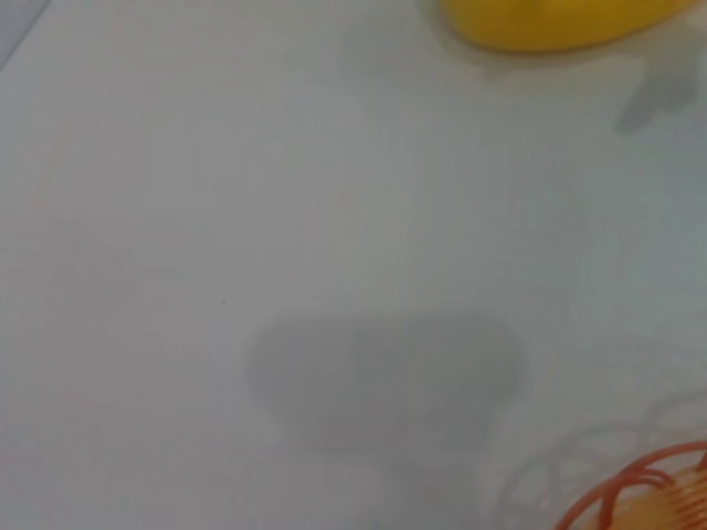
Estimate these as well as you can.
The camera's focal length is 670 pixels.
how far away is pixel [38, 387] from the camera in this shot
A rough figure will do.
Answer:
~30 cm
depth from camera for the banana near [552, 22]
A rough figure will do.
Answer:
~33 cm
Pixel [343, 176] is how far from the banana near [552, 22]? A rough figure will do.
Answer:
~13 cm
